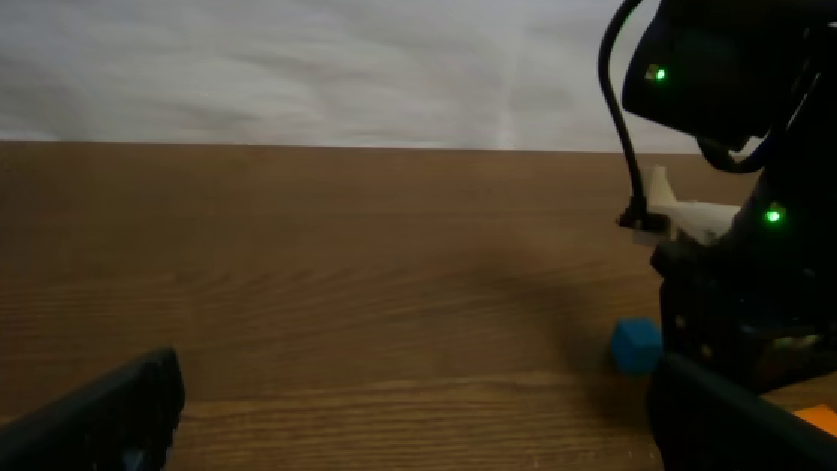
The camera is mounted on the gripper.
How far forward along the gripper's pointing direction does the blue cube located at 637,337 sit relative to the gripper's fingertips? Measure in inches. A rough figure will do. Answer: 8 in.
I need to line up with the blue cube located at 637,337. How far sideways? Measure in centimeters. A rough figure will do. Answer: Right by 15 cm.
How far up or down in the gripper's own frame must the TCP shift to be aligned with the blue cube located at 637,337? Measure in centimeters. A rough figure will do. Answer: Down by 16 cm.
